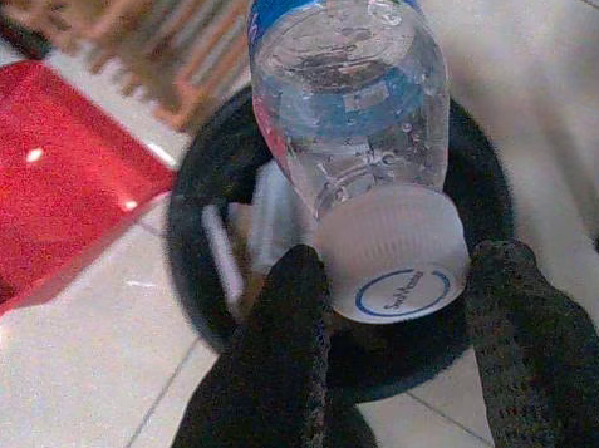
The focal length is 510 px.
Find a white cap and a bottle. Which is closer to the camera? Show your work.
White cap: at (391, 245), depth: about 9.4 cm
Bottle: at (350, 101), depth: about 11.8 cm
Compare the depths: 9.4 < 11.8
Closer: white cap
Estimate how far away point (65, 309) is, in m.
0.60
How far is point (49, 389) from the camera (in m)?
0.59
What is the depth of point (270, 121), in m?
0.13
